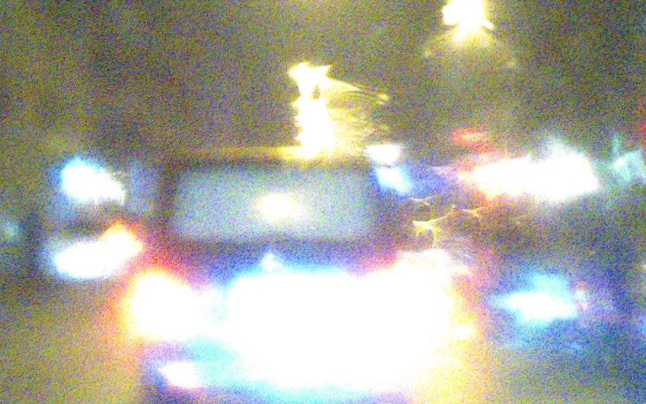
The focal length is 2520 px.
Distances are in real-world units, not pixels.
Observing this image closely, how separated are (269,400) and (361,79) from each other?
62555mm

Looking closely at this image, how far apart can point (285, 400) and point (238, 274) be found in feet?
2.92

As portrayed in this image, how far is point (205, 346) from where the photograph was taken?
16803mm

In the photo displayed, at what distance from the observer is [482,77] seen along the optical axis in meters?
79.0

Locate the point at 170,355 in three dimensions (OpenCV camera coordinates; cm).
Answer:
(-101, 101, 1674)

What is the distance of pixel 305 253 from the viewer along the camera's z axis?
1678 centimetres

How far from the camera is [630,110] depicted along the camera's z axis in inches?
2871

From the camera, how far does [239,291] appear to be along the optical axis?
16766 millimetres

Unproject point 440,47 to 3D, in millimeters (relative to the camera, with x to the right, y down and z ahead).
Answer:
(3682, -4796, 79052)

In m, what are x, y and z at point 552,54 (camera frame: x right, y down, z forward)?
(6.65, -4.24, 73.12)

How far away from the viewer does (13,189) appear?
6307 cm

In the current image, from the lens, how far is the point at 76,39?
78.9 meters

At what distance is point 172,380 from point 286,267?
107cm

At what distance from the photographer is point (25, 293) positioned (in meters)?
53.6

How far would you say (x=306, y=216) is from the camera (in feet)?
55.5
